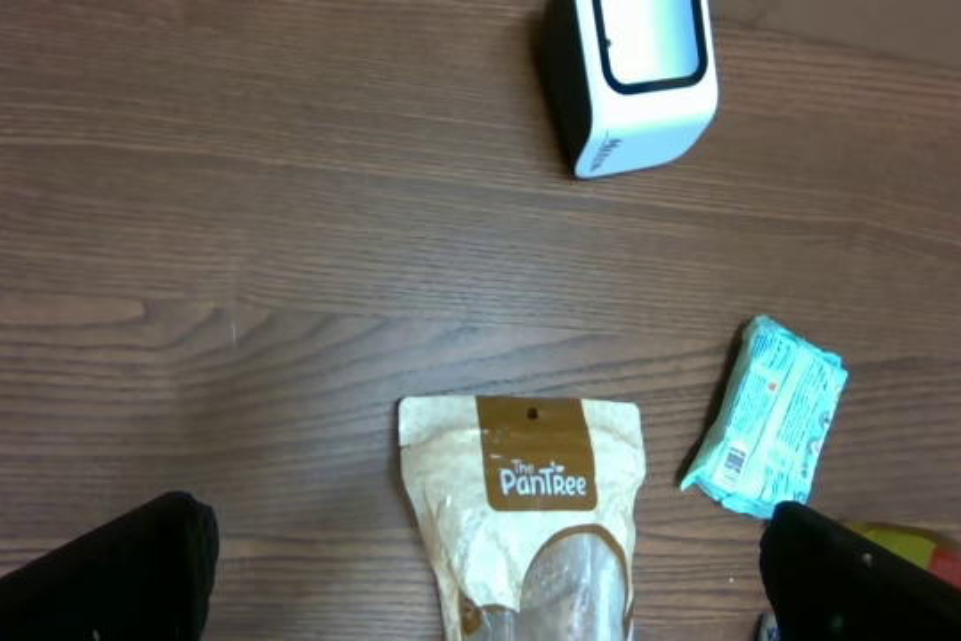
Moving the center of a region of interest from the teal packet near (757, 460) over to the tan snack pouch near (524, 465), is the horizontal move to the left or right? left
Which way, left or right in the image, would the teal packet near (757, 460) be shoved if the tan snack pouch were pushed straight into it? right
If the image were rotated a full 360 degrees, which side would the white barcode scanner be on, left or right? right
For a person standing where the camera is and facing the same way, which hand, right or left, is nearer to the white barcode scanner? right
